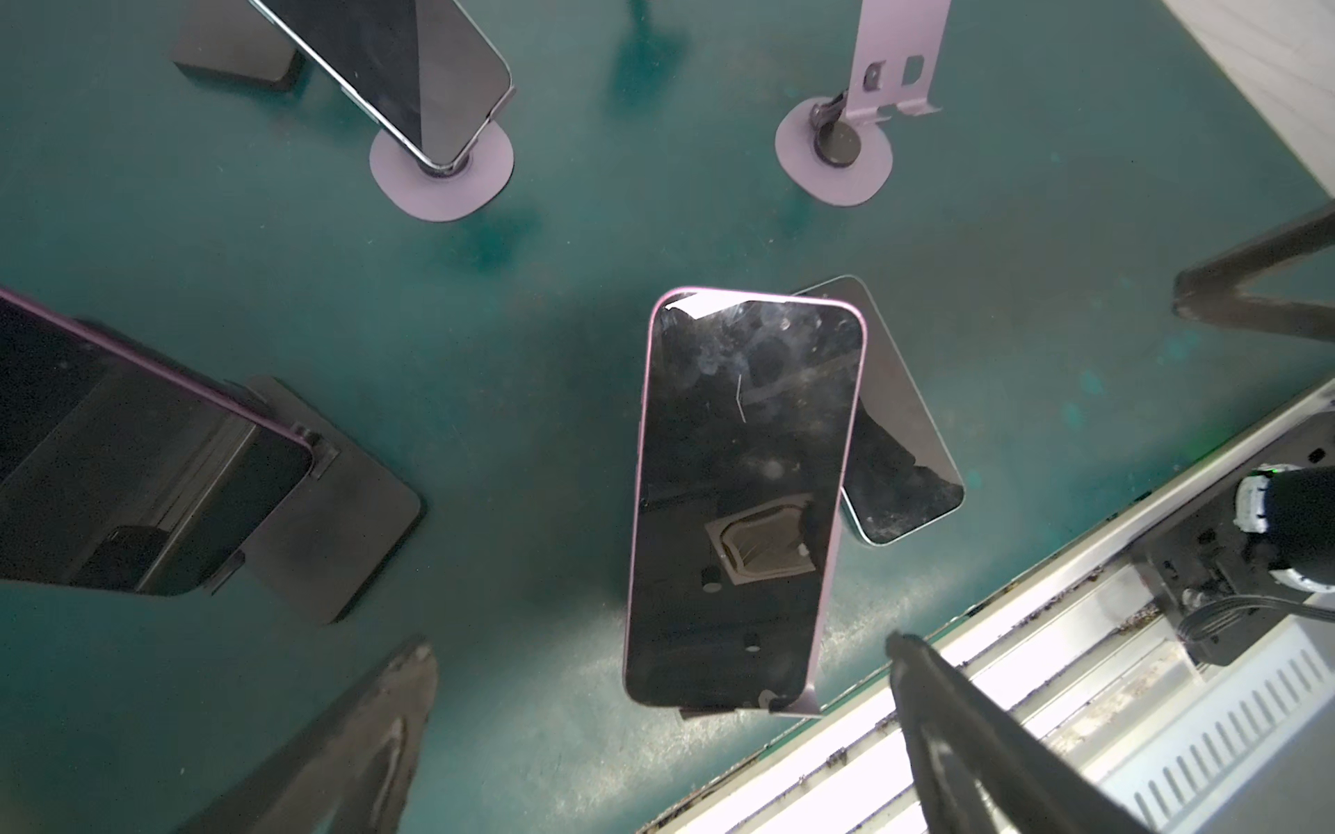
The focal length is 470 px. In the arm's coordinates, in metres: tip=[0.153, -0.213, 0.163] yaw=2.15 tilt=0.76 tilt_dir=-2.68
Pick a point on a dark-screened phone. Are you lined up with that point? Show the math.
Dark-screened phone: pixel (745, 506)
Where the gripper would land if lowered vertically: (630, 619)
Error right in the picture ≈ 0.037 m
Error up in the picture ≈ 0.035 m
Picture right, in the arm's axes = (cos(yaw), sin(yaw)) = (cos(2.15), sin(2.15)) = (-0.547, 0.837)
Picture up, in the arm's axes = (-sin(yaw), cos(yaw)) = (-0.837, -0.547)
Move = error right * picture right + error up * picture up = 0.037 * (-0.547, 0.837) + 0.035 * (-0.837, -0.547) = (-0.050, 0.012) m
Target = tip + move = (0.153, -0.213) + (-0.050, 0.012) = (0.103, -0.201) m
Length of the move = sqrt((-0.050)^2 + 0.012^2) = 0.051 m
Lined up (within 0.02 m)? 0.051 >= 0.02, so no
